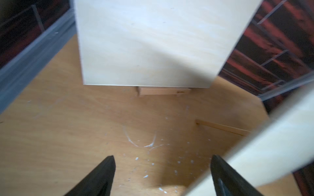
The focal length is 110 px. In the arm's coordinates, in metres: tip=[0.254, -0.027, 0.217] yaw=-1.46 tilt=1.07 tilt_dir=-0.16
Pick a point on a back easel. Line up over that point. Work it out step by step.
Back easel: pixel (163, 91)
Spot straight below the gripper: (120, 166)
Offset right in the picture ≈ 0.087 m
Offset up in the picture ≈ 0.198 m
Picture right, in the arm's axes = (cos(yaw), sin(yaw)) = (cos(-1.46), sin(-1.46)) = (0.111, -0.994)
Picture up, in the arm's axes = (-sin(yaw), cos(yaw)) = (0.994, 0.111)
Move = offset right · picture right + offset up · picture up = 0.087 · (0.111, -0.994) + 0.198 · (0.994, 0.111) = (0.206, -0.065) m
Target = tip + move = (0.254, -0.027) + (0.206, -0.065) = (0.460, -0.092) m
Distance to move = √(0.206² + (-0.065)²) = 0.216 m
Lined up to begin with (within 0.02 m)? 0.216 ≥ 0.02, so no
